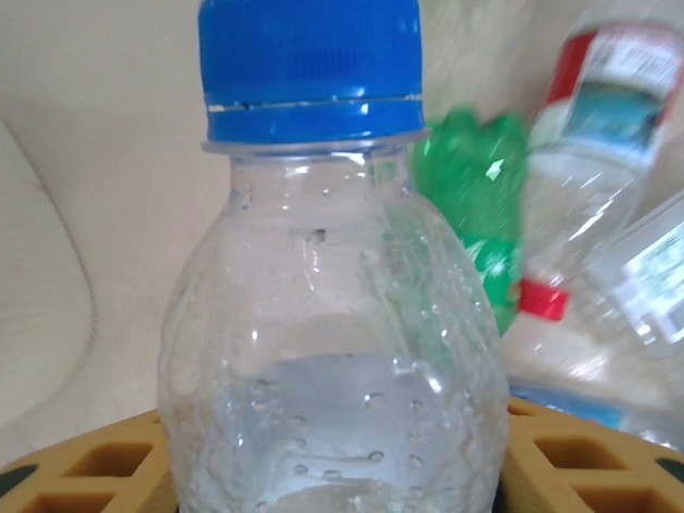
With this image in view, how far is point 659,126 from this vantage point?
215 millimetres

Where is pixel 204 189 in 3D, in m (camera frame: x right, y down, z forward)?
(-0.083, -0.041, 0.256)

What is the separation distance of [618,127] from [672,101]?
35 millimetres

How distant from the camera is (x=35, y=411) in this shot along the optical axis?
0.797ft

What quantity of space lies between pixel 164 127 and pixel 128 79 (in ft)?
0.119

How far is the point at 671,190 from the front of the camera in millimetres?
283

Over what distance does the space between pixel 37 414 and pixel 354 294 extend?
0.271 meters

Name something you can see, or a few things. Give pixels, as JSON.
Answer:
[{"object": "clear blue-capped bottle", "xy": [329, 357]}]

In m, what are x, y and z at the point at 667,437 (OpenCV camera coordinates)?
(0.210, 0.117, 0.277)

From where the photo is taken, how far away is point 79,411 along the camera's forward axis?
0.246m

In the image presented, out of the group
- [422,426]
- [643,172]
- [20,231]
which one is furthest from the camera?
[643,172]

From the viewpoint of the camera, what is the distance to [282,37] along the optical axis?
0.049 m

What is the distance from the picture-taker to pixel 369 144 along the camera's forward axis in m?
0.060

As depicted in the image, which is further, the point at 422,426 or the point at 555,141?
the point at 555,141

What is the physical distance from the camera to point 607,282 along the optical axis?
9.73 inches

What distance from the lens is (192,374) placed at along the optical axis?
61 millimetres

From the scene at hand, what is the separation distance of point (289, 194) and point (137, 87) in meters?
0.242

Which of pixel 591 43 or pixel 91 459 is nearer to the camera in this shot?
pixel 91 459
